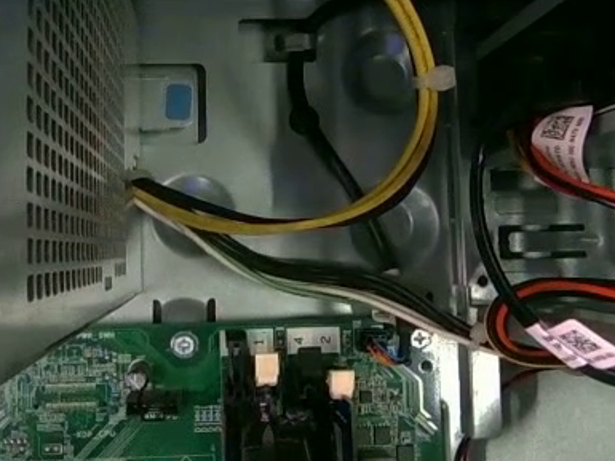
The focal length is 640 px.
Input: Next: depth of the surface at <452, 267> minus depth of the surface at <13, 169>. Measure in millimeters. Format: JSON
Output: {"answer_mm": 152}
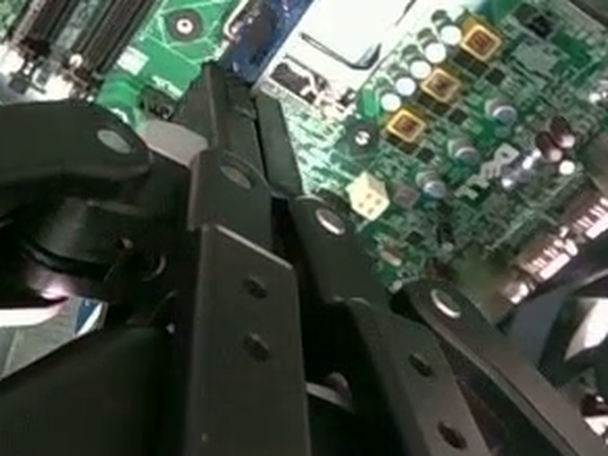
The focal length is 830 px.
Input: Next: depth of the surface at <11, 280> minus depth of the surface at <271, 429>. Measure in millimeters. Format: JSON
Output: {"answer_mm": 31}
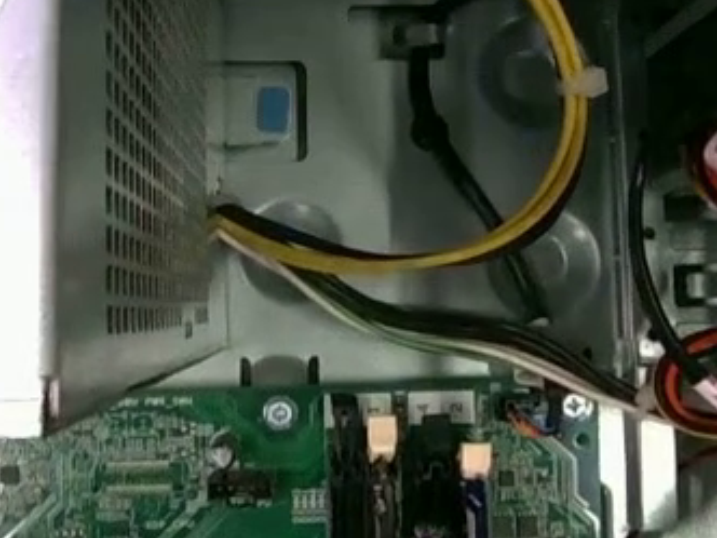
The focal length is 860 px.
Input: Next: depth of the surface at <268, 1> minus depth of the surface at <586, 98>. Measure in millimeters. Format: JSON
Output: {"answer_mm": 74}
